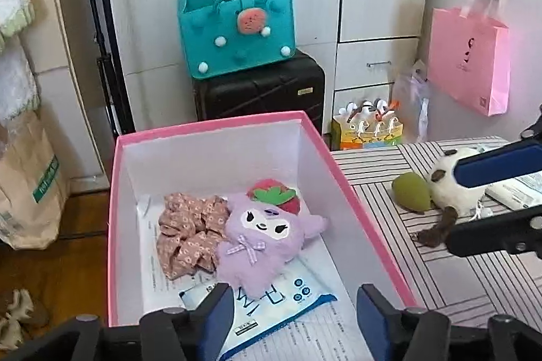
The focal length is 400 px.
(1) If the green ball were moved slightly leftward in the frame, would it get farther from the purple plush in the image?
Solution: No
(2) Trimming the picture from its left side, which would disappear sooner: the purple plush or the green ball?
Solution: The purple plush
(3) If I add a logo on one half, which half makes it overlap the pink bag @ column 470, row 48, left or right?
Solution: Right
